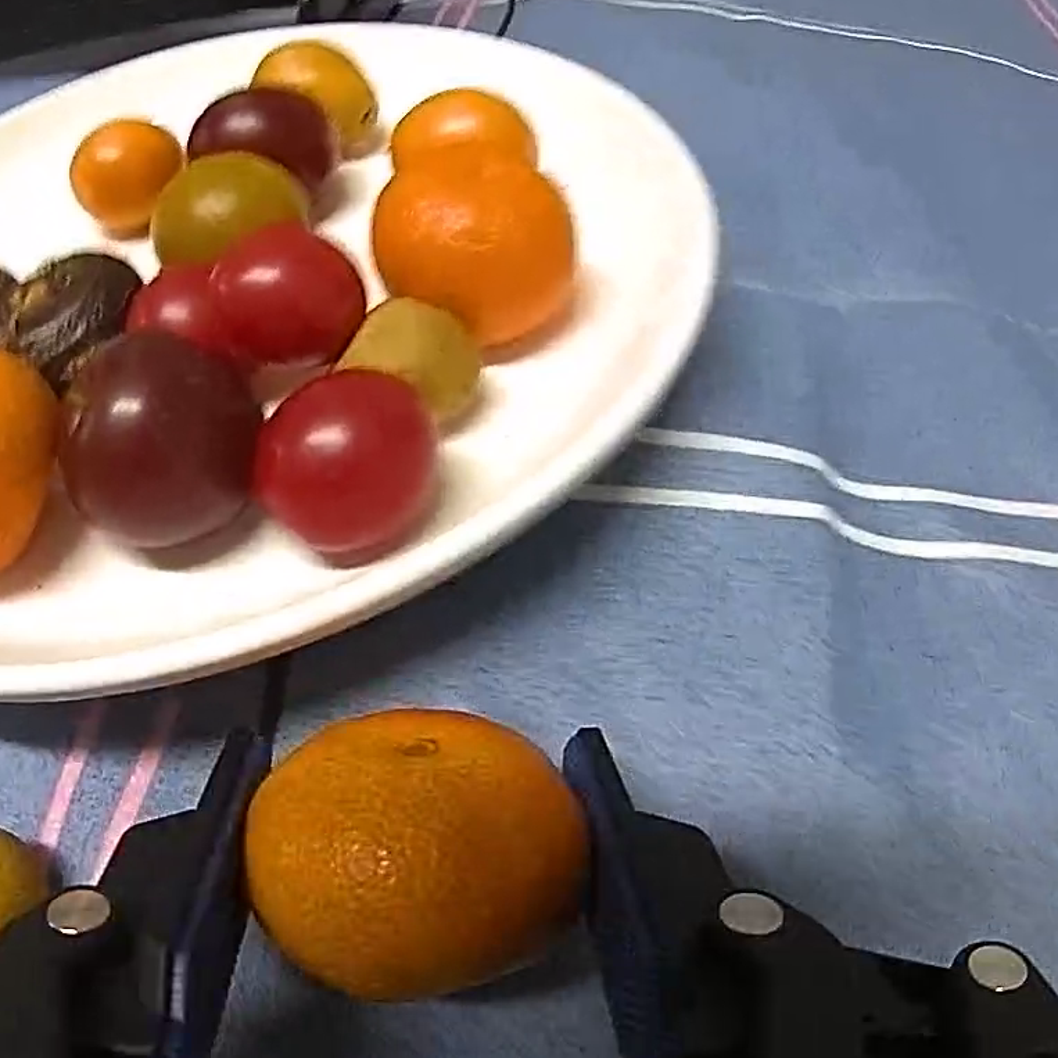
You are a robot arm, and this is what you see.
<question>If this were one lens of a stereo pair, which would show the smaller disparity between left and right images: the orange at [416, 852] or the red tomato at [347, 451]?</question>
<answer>the red tomato</answer>
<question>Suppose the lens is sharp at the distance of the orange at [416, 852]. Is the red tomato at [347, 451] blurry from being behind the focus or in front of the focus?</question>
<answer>behind the focus</answer>
